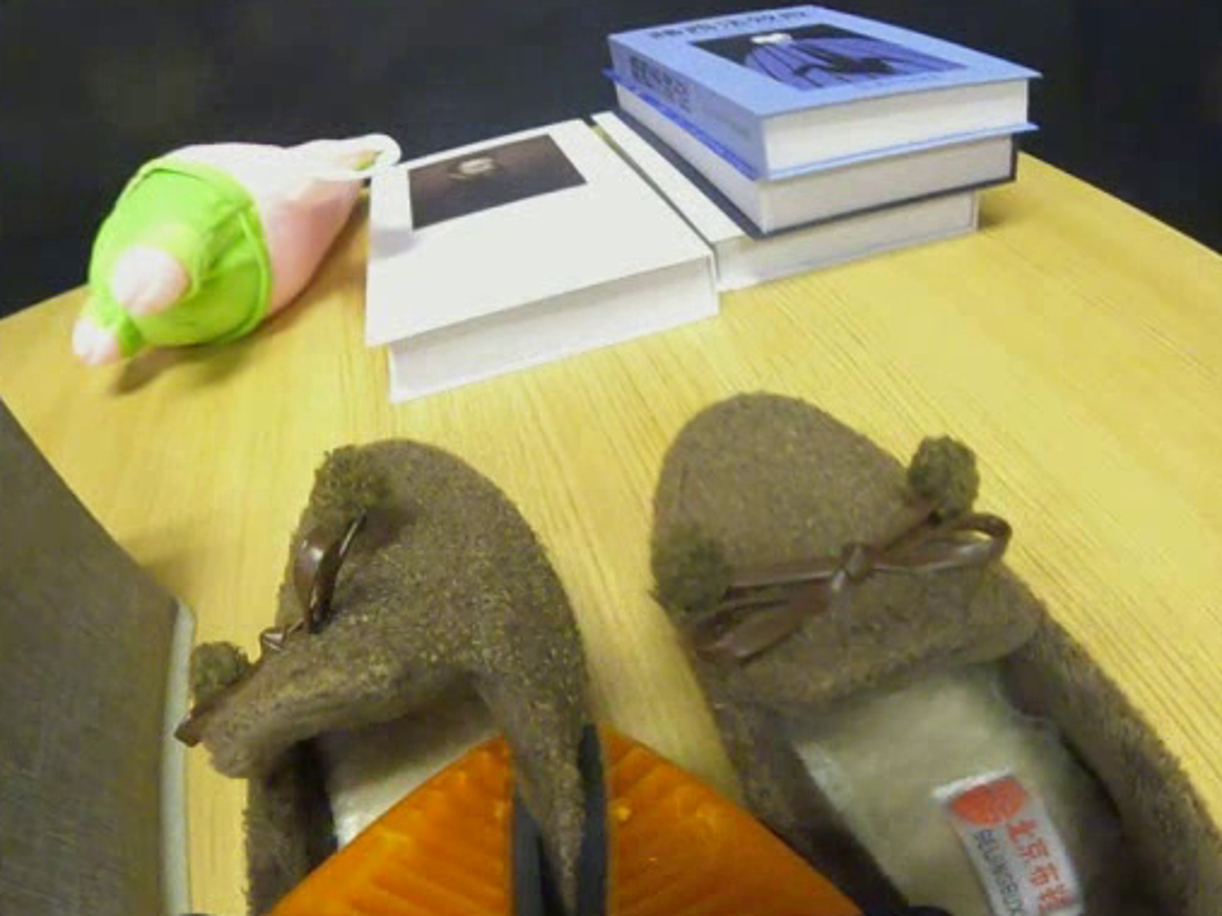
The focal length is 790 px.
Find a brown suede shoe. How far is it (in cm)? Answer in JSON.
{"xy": [943, 750], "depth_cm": 14.1}
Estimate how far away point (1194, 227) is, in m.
0.657
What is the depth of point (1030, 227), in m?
0.375
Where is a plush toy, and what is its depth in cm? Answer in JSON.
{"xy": [225, 220], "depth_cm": 38.7}
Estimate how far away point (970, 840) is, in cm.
12.2
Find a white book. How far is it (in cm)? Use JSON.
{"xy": [536, 261], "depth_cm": 38.3}
